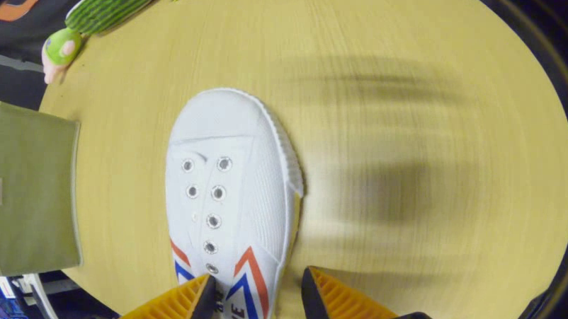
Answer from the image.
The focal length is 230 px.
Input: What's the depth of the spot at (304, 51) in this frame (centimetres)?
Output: about 19.4 cm
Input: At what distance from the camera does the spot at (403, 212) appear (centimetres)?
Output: about 14.7 cm
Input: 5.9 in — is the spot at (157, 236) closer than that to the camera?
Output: no
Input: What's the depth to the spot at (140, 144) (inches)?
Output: about 8.9 in
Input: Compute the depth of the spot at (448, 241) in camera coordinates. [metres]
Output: about 0.131 m
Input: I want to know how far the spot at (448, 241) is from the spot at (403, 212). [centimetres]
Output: about 4.9 cm
